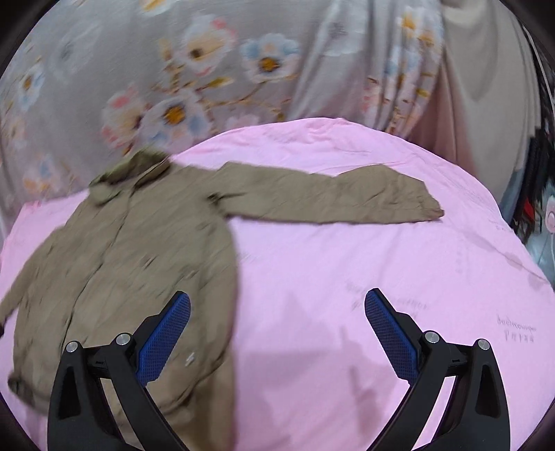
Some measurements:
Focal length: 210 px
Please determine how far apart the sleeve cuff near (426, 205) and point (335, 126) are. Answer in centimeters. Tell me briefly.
The estimated distance from point (335, 126) to the sleeve cuff near (426, 205) is 41.3 centimeters.
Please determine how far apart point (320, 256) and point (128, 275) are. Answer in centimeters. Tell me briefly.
The estimated distance from point (128, 275) to point (320, 256) is 22.4 centimeters.
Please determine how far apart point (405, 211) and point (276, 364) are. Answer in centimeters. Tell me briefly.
The estimated distance from point (276, 364) to point (405, 211) is 26.0 centimeters.
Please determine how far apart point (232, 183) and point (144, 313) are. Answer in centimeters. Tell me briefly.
The estimated distance from point (144, 313) to point (232, 183) is 25.3 centimeters.
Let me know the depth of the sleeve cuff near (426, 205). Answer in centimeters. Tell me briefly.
The depth of the sleeve cuff near (426, 205) is 26.6 centimeters.
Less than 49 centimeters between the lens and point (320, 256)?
yes
